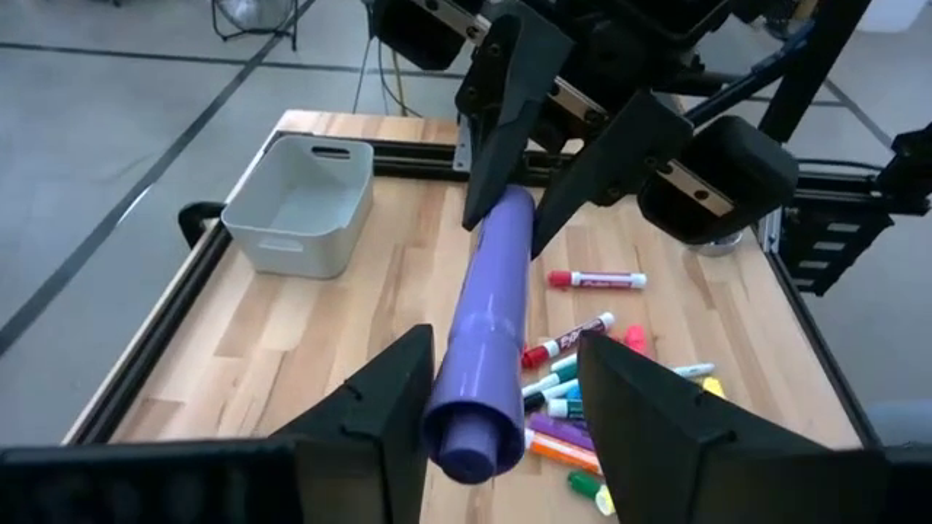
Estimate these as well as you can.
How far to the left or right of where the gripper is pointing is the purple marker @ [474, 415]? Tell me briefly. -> Just about 0.9 cm left.
